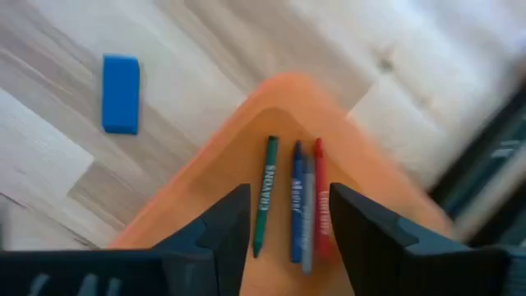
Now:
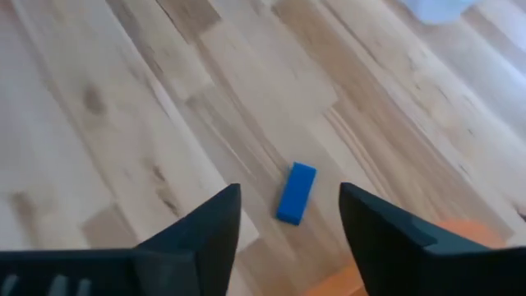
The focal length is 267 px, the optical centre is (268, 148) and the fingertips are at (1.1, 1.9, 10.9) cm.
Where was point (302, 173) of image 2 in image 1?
[120, 67]
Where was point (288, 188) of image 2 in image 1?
[105, 91]
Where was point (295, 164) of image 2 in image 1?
[106, 57]
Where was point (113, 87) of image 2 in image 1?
out of view
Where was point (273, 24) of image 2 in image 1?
out of view
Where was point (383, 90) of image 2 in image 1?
out of view
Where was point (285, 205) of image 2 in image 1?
[112, 114]
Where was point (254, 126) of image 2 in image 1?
[30, 11]
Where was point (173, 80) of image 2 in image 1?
out of view
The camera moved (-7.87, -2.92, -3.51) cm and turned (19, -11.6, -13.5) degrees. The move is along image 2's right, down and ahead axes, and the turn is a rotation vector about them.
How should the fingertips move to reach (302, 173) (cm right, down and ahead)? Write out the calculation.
In image 1: (120, 67)
Lens distortion: small
Without the rotation = (120, 67) rotated by (-19, 11.6, 13.5) degrees = (200, 138)
Parallax in x = 200 - 302 = -102 px
Pixels from centre = 200 - 268 = -68 px
Depth = (focal length × move right - pixels from centre × move ahead) / parallax = (267 × (-7.87) - (-68) × (-3.51)) / (-102) = (-2101.29 - 238.68) / (-102) = -2339.97 / (-102) = 22.9 cm
Right of the camera = (x - centre x) × depth / focal length = (302 - 268) × 22.9 / 267 = 2.9 cm
Down from the camera = (y - centre y) × depth / focal length = (173 - 148) × 22.9 / 267 = 2.1 cm
From the fingertips = (right, down, depth) - fingertips = (2.9, 2.1, 22.9) - (1.1, 1.9, 10.9) = (1.8, 0.2, 12.0) cm
Would the fingertips close on that exact spot? no
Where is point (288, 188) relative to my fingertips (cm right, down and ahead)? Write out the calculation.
In image 1: (105, 91)
Lens distortion: small
Without the rotation = (105, 91) rotated by (-19, 11.6, 13.5) degrees = (181, 155)
Parallax in x = 181 - 288 = -107 px
Pixels from centre = 181 - 268 = -87 px
Depth = (focal length × move right - pixels from centre × move ahead) / parallax = (267 × (-7.87) - (-87) × (-3.51)) / (-107) = (-2101.29 - 305.37) / (-107) = -2406.66 / (-107) = 22.5 cm
Right of the camera = (x - centre x) × depth / focal length = (288 - 268) × 22.5 / 267 = 1.7 cm
Down from the camera = (y - centre y) × depth / focal length = (188 - 148) × 22.5 / 267 = 3.4 cm
From the fingertips = (right, down, depth) - fingertips = (1.7, 3.4, 22.5) - (1.1, 1.9, 10.9) = (0.6, 1.5, 11.6) cm
Would the fingertips close on that exact spot? no
